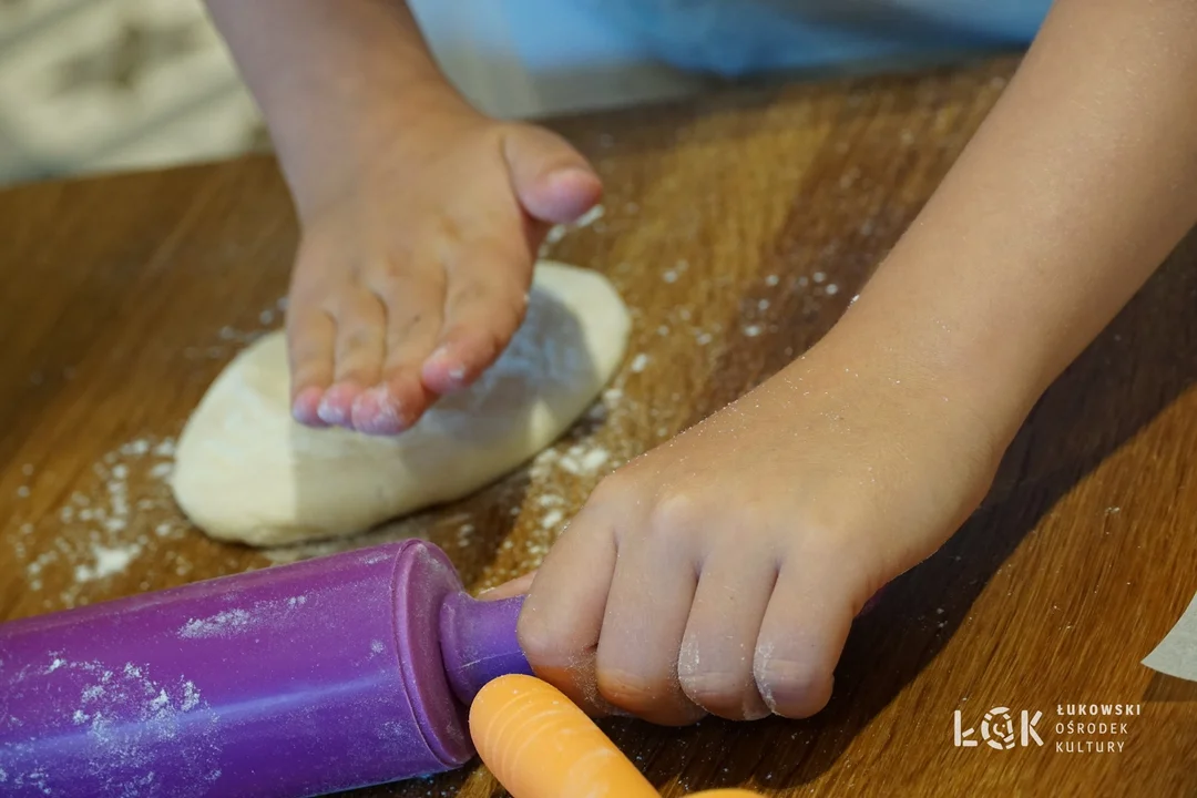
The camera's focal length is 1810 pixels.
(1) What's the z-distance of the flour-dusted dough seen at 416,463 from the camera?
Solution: About 44.8 cm.
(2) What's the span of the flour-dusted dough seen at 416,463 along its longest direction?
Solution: About 12.0 cm.
